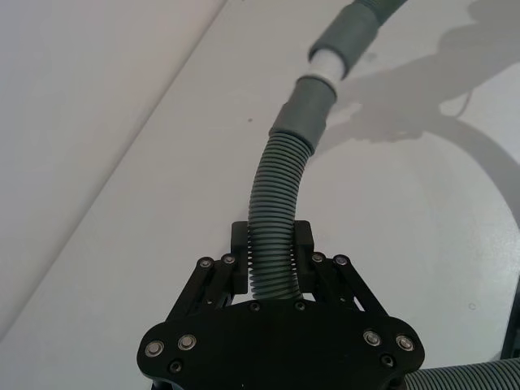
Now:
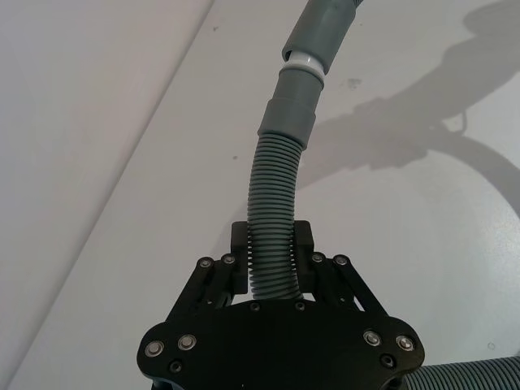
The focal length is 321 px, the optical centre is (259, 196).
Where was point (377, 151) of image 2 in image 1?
[376, 128]
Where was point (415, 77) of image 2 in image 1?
[421, 63]
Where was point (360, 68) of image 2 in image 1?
[370, 51]
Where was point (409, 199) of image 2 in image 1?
[400, 173]
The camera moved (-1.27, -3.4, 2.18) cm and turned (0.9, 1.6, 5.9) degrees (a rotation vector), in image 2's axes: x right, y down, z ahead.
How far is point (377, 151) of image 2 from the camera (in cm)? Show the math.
Match in image 1: (376, 128)
Lens distortion: small
Without the rotation = (376, 128) rotated by (-0.9, -1.6, -5.9) degrees = (358, 123)
Disparity in y = 123 − 151 = -28 px
Pixels from centre = 123 − 196 = -73 px
Depth = (focal length × move down − pixels from centre × move ahead) ÷ disparity = (321 × (-3.4) − (-73) × 2.18) ÷ (-28) = (-1091.4 − (-159.14)) ÷ (-28) = -932.26 ÷ (-28) = 33.3 cm
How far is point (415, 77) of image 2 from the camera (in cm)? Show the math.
Match in image 1: (421, 63)
Lens distortion: small
Without the rotation = (421, 63) rotated by (-0.9, -1.6, -5.9) degrees = (395, 55)
Disparity in y = 55 − 77 = -22 px
Pixels from centre = 55 − 196 = -141 px
Depth = (focal length × move down − pixels from centre × move ahead) ÷ disparity = (321 × (-3.4) − (-141) × 2.18) ÷ (-22) = (-1091.4 − (-307.38)) ÷ (-22) = -784.02 ÷ (-22) = 35.6 cm
